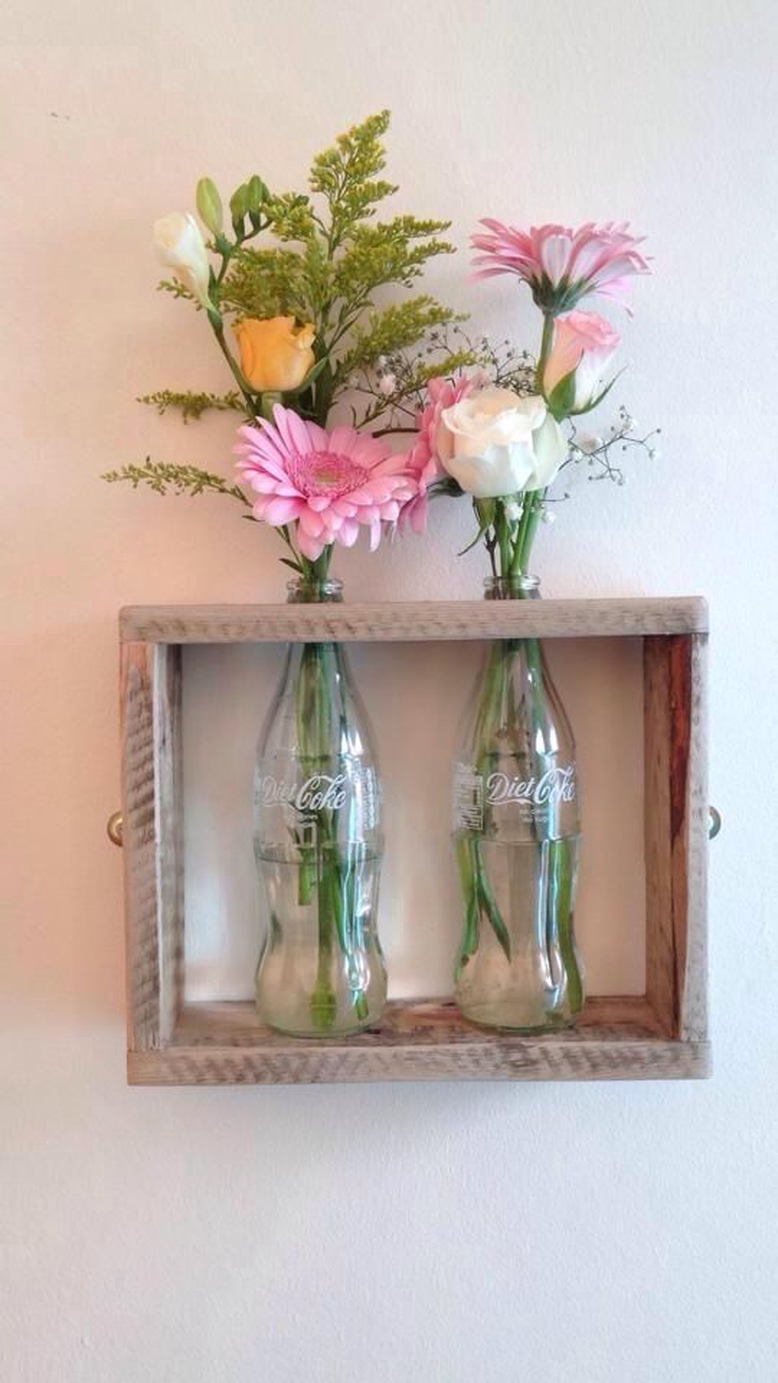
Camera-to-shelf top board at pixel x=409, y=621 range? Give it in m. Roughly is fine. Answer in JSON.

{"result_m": 0.55}

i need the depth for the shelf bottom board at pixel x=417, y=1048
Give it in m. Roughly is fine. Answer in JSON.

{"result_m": 0.57}

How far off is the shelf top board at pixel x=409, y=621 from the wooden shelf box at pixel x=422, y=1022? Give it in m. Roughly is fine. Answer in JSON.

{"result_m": 0.18}

